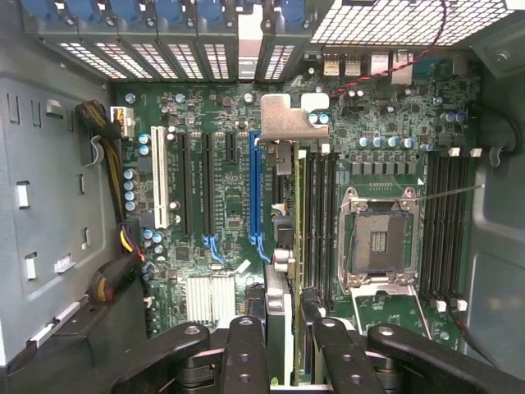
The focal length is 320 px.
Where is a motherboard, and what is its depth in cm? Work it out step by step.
Location: (208, 192)
Opposite edges: (126, 203), (429, 203)
Apparent span = 429 − 126 = 303 px
Real span ≈ 27.4 cm
Distance = focal length × real span / apparent span = 320 × 27.4 / 303 = 28.9 cm
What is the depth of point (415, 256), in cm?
30.7
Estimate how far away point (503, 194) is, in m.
0.274
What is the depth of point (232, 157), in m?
0.277
